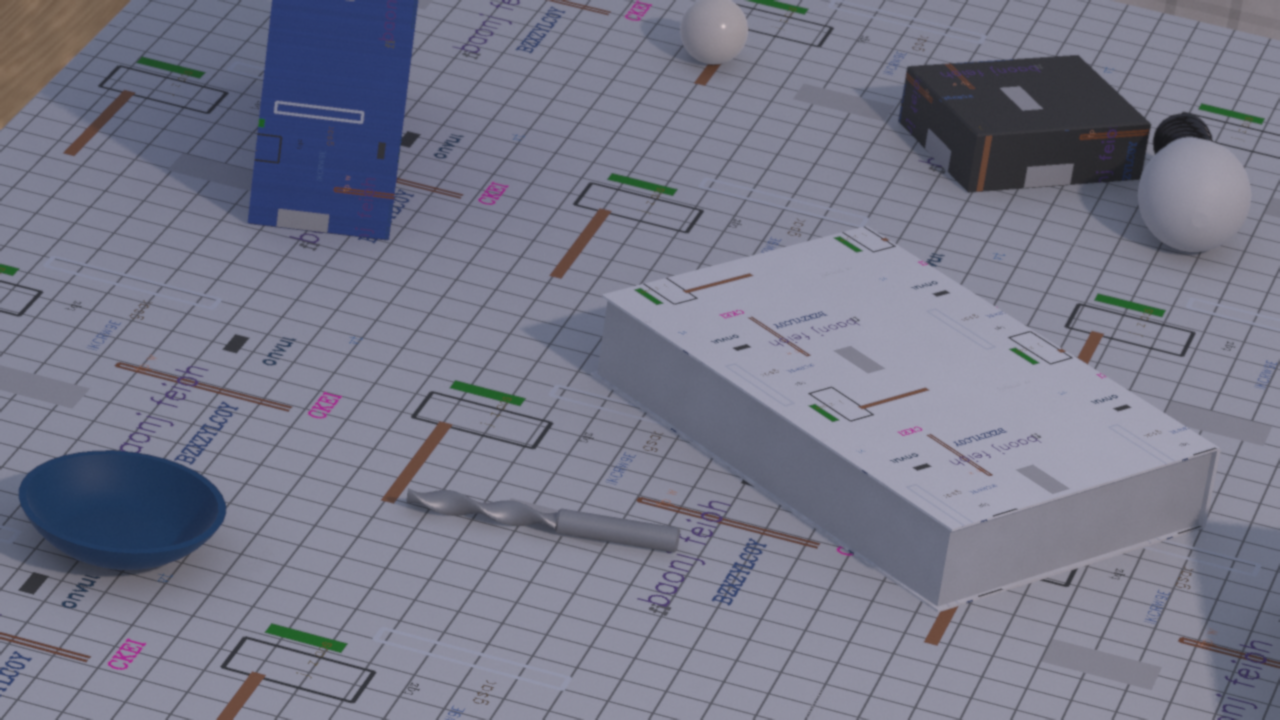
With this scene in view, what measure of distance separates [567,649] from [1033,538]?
195mm

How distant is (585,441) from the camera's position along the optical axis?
2284 millimetres

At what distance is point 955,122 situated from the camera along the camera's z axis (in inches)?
99.62

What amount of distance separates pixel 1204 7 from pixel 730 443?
2.277ft

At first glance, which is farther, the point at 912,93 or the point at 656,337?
the point at 912,93

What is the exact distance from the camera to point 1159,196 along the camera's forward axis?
8.137 ft

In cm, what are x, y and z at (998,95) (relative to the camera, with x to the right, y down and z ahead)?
(15.4, -11.4, 255.2)

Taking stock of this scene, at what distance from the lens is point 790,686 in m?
2.139

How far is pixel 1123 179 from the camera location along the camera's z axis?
255.6 cm

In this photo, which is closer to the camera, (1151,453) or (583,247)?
(1151,453)

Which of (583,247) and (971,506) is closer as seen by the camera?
(971,506)

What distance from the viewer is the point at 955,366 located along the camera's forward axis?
7.553 ft

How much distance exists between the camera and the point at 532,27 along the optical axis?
2.620 m

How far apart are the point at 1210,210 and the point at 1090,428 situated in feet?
0.763

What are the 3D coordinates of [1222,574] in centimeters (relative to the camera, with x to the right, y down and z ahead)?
(22.1, 8.2, 225.6)

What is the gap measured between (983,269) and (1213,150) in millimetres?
112

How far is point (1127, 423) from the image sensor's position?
7.475 feet
